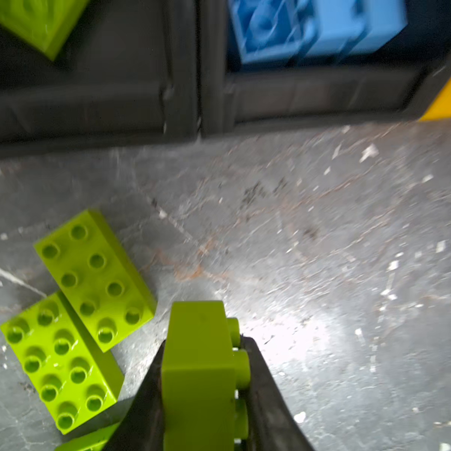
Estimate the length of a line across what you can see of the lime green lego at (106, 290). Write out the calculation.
Physical span ~ 6.3 cm
Edge pixels: (63, 224), (133, 331)
Span in pixels = sqrt((133 - 63)**2 + (331 - 224)**2) = 128 px
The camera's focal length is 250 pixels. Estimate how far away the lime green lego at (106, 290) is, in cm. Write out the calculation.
Depth = focal length * physical span / span in pixels = 250 * 6.3 / 128 = 12.3 cm
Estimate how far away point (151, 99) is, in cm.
10.8
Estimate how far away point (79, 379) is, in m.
0.13
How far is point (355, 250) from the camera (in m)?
0.17
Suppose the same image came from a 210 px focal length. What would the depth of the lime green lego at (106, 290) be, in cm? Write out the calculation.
Depth = focal length * physical span / span in pixels = 210 * 6.3 / 128 = 10.3 cm
